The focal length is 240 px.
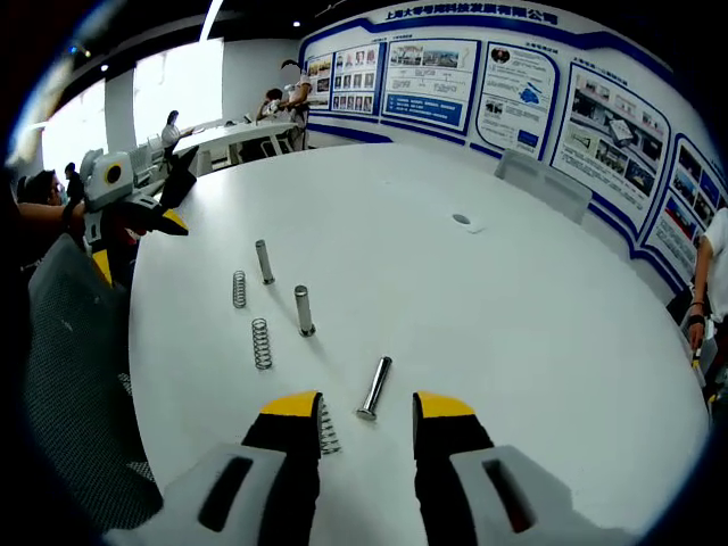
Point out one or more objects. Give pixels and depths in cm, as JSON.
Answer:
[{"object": "round grommet", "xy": [461, 217], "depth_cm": 46.1}]

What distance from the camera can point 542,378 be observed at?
0.202 metres

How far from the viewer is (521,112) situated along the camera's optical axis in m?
1.276

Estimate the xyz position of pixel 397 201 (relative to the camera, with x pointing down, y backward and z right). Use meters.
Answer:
(-0.167, -0.481, 0.060)

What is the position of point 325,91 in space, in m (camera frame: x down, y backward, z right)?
(-3.013, -2.881, -0.676)

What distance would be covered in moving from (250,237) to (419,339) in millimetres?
294

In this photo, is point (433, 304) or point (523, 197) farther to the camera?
point (523, 197)

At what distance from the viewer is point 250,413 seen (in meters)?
0.161

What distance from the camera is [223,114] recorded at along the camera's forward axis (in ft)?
9.389

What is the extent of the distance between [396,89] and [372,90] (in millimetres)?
413

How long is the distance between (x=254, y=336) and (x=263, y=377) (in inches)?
1.84

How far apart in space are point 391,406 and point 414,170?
0.698 meters

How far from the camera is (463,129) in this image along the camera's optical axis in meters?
1.781

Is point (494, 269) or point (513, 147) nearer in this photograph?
point (494, 269)

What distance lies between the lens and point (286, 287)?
274mm

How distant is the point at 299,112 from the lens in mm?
1965

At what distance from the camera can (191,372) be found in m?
0.176

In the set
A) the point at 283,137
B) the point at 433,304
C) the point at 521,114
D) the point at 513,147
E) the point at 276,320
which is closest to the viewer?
the point at 276,320
